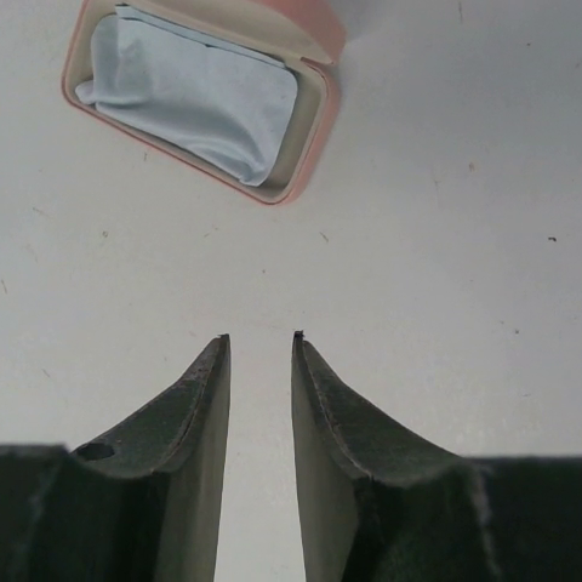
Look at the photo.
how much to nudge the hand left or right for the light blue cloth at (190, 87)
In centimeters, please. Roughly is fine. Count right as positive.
-4
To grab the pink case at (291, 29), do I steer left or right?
right
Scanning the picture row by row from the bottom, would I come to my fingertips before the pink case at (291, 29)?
yes
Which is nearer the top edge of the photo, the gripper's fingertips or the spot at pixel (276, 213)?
the spot at pixel (276, 213)
